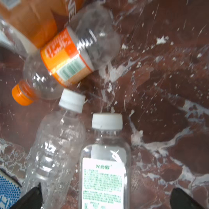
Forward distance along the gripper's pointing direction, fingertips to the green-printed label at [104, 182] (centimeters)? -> About 5.1 centimeters along the axis.
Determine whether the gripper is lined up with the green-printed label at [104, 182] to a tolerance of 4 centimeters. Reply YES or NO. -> NO.
